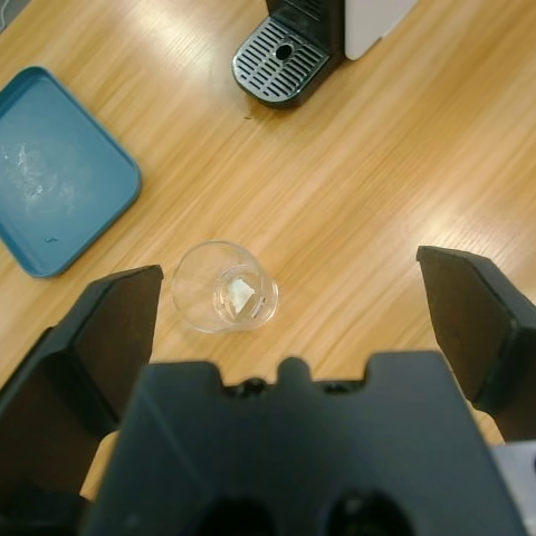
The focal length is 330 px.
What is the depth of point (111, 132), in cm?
37.7
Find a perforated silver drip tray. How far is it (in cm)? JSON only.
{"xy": [277, 61], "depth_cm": 32.8}
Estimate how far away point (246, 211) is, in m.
0.343
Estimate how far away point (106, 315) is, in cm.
8.6
